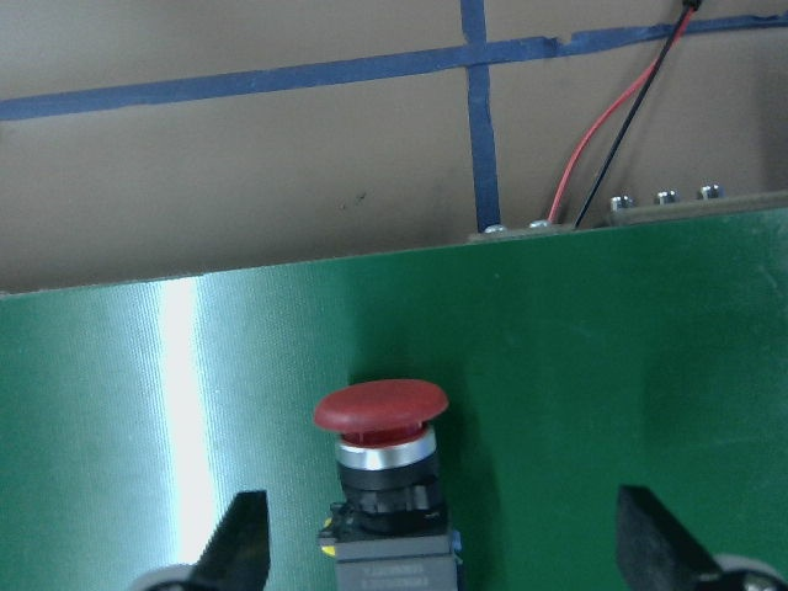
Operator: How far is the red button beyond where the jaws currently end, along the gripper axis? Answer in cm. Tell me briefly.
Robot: 1.2 centimeters forward.
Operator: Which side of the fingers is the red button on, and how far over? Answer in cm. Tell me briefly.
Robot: Something like 1.5 centimeters left.
